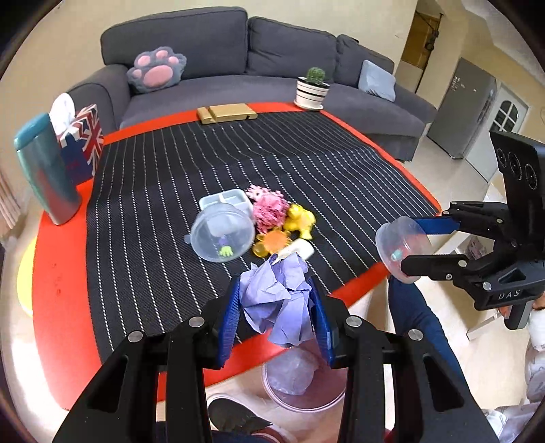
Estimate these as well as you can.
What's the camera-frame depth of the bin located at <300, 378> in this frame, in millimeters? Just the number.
486
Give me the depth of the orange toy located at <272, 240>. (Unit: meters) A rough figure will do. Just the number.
0.22
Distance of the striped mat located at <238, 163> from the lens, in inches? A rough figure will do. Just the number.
12
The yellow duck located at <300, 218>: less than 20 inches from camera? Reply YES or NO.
YES
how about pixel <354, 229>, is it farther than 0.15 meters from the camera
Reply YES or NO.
YES
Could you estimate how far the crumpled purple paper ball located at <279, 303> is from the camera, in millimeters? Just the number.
95
